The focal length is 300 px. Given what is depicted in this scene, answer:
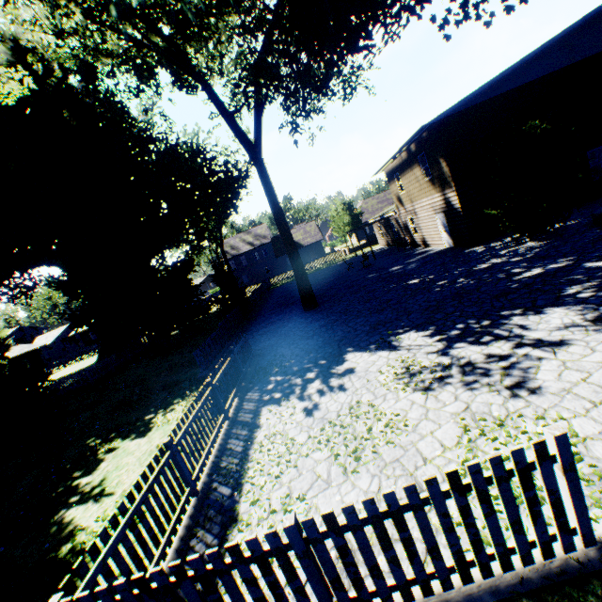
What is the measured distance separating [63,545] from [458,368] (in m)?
8.64

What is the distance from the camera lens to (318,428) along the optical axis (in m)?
6.25

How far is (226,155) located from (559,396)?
113 ft

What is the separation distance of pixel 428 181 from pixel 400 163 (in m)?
4.04

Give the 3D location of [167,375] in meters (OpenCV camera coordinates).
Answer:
(-8.71, 4.89, 19.69)

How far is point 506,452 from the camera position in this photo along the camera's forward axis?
401 cm

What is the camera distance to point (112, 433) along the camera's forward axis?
35.3ft

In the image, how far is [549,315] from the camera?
6.95 meters

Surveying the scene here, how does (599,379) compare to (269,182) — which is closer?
(599,379)

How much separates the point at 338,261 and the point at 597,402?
121 feet

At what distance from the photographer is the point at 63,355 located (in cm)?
5941

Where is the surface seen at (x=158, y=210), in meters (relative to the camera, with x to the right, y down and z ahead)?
(-12.28, -7.82, 25.94)

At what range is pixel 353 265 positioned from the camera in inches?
1160

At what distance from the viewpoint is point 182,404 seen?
1063 centimetres

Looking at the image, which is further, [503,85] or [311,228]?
[311,228]

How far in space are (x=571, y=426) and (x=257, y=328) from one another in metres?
15.6

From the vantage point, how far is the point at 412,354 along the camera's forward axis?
25.4ft

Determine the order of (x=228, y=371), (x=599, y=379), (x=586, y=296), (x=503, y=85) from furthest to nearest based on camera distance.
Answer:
(x=503, y=85)
(x=228, y=371)
(x=586, y=296)
(x=599, y=379)

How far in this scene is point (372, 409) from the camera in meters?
6.15

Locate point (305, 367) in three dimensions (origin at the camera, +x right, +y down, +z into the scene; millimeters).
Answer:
(136, 2126, 9648)

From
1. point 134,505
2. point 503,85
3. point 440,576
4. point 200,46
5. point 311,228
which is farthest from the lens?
point 311,228

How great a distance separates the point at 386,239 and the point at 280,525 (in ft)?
105

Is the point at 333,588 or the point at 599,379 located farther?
the point at 599,379
